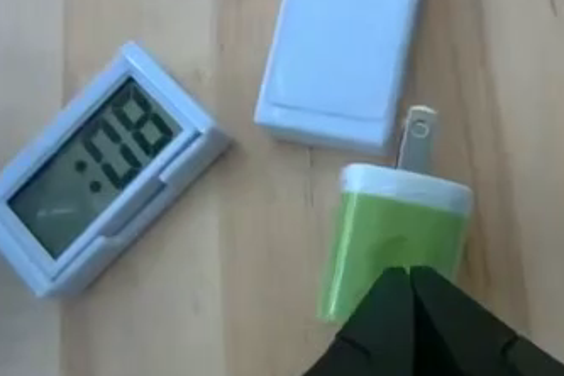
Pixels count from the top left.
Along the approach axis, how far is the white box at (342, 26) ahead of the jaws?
4.3 centimeters.
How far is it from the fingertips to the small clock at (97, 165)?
8.7 centimeters.
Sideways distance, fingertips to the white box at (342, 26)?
1.5 centimeters to the left.
